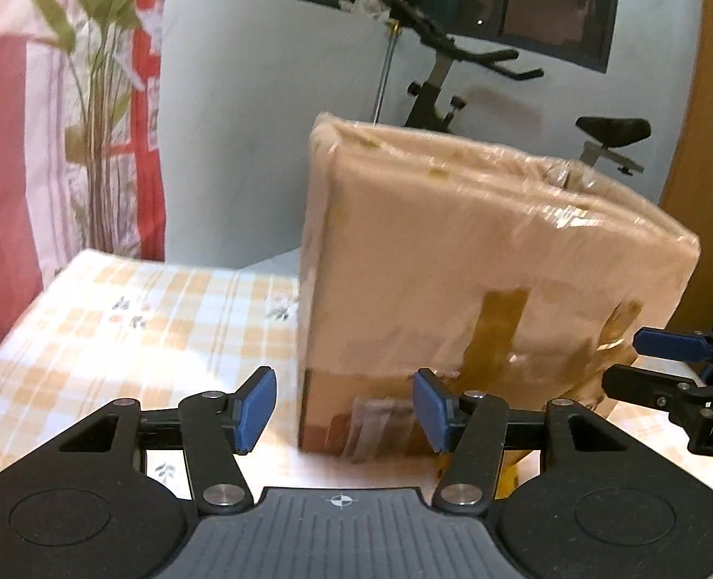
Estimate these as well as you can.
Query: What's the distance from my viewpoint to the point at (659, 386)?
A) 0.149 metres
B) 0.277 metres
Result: A
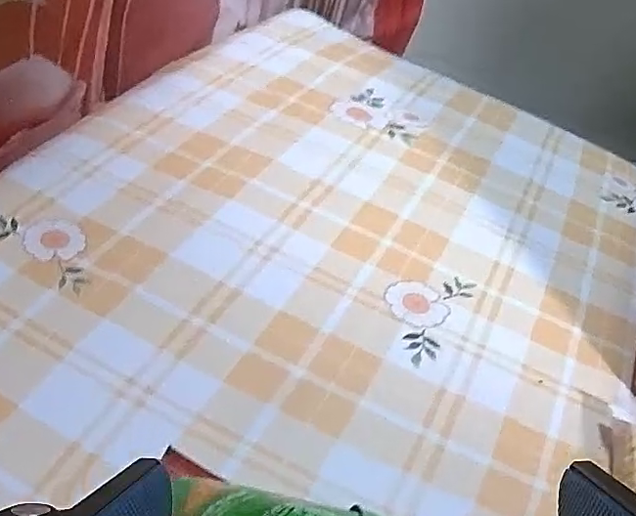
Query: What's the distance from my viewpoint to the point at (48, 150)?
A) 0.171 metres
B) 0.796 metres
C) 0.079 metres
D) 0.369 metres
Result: D
